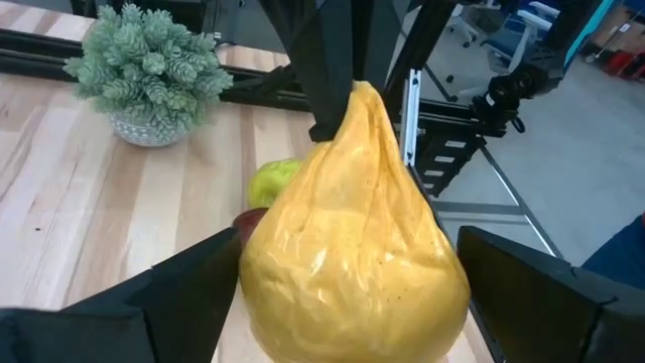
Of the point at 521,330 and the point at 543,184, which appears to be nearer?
the point at 521,330

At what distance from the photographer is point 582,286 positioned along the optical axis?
0.065 metres

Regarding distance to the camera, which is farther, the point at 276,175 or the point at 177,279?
the point at 276,175

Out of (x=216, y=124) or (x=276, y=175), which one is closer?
(x=276, y=175)

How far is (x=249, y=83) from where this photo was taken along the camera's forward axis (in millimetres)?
500

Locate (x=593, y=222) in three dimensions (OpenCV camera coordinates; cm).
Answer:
(174.6, 24.5, 210.1)

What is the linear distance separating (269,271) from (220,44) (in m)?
0.615

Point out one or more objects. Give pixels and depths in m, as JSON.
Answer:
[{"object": "fruit", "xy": [353, 256], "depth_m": 0.081}]

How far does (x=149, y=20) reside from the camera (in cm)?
32.1

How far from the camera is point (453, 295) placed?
3.43 inches

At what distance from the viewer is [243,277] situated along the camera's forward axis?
93 millimetres

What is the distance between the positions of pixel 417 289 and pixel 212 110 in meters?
0.461

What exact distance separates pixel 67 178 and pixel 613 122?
184.23 inches

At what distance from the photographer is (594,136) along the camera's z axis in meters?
3.095

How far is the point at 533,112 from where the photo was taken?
3.084 m

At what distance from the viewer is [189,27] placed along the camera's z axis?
15.63 inches

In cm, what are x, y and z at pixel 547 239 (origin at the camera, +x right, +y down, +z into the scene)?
(127.2, 31.2, 184.6)

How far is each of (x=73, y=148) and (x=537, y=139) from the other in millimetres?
3131
